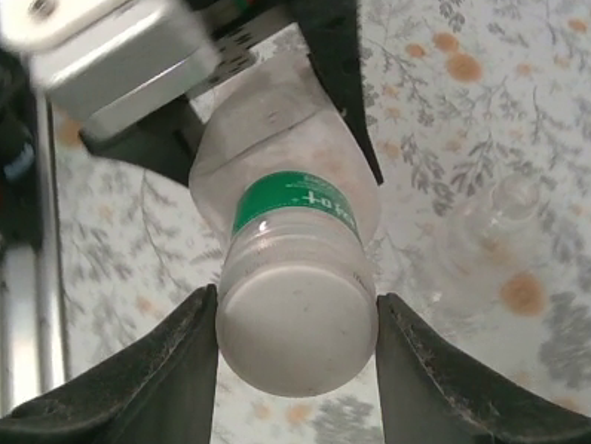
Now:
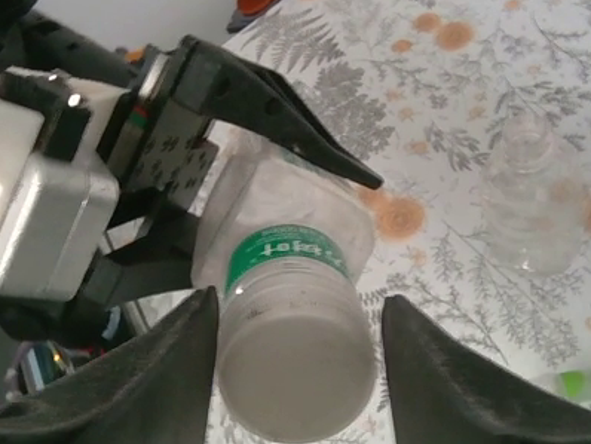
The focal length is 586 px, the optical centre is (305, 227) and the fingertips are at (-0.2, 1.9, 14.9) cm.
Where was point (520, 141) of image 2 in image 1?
[510, 197]
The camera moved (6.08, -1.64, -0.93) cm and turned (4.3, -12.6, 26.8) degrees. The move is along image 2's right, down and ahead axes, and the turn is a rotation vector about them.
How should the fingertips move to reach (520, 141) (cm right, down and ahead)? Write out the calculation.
In image 1: (510, 197)
Lens distortion: small
Corrected for the turn = (510, 197) rotated by (-4.3, 12.6, -26.8) degrees = (632, 109)
Disparity in x = 632 − 520 = 112 px
Pixels from centre = 632 − 305 = 327 px
Depth = (focal length × move right − pixels from centre × move ahead) / disparity = (586 × 6.08 − 327 × (-0.93)) / 112 = (3562.88 − (-304.11)) / 112 = 3866.99 / 112 = 34.5 cm
Right of the camera = (x − centre x) × depth / focal length = (520 − 305) × 34.5 / 586 = 12.7 cm
Down from the camera = (y − centre y) × depth / focal length = (141 − 227) × 34.5 / 586 = -5.1 cm
From the fingertips = (right, down, depth) − fingertips = (12.7, -5.1, 34.5) − (-0.2, 1.9, 14.9) = (12.9, -7.0, 19.6) cm
If I closed now, would that point be between the fingertips? no
